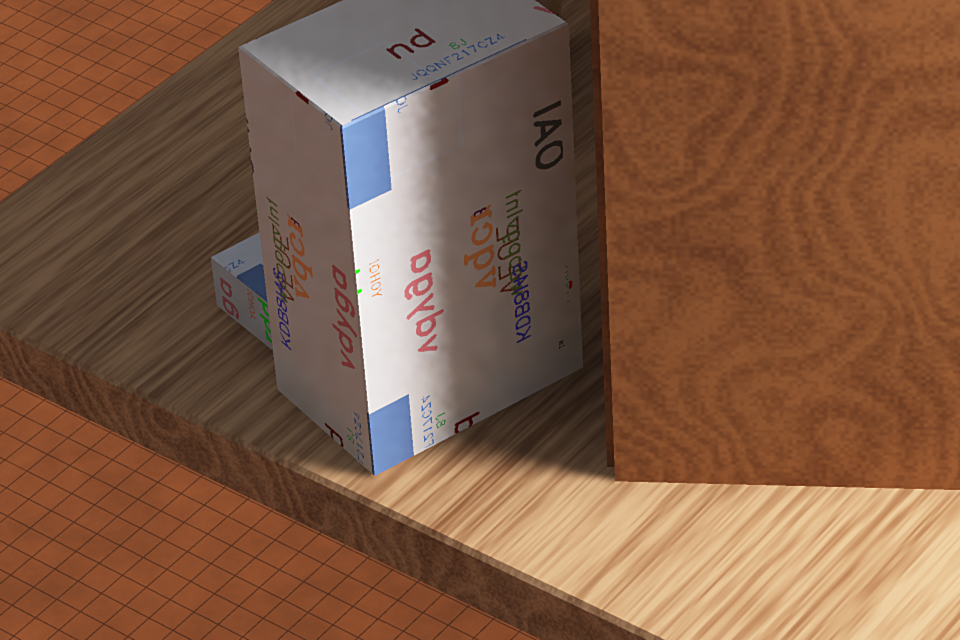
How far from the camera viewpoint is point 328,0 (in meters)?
1.532

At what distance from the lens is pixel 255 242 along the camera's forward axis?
1.354 m

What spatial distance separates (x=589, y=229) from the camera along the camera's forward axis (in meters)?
1.392

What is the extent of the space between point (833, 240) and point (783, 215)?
20 millimetres

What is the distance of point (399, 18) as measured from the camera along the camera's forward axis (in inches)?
48.43

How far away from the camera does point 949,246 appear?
118.9 cm

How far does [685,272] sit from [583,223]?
0.192 m

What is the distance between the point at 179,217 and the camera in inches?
55.61

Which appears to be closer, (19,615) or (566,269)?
(566,269)

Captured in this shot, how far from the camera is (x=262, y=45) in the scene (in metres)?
1.221

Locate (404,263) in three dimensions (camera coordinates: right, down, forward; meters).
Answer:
(-0.027, -0.020, 1.233)

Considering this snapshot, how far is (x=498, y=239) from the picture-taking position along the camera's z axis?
1.257 m

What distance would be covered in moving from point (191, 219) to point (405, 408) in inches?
7.15

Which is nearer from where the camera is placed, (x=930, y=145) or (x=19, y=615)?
(x=930, y=145)

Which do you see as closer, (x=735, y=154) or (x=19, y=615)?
(x=735, y=154)

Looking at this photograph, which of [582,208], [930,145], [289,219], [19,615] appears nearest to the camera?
[930,145]

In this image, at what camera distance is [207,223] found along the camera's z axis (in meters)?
1.408

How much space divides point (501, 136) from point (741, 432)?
13.9cm

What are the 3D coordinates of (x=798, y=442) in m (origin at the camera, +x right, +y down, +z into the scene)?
(0.116, 0.045, 1.252)

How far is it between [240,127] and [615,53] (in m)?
0.342

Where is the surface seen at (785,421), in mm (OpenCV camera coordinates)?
(111, 37, 1246)

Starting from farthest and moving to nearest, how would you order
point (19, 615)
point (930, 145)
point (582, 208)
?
point (19, 615), point (582, 208), point (930, 145)

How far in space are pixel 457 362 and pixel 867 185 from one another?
0.604 feet
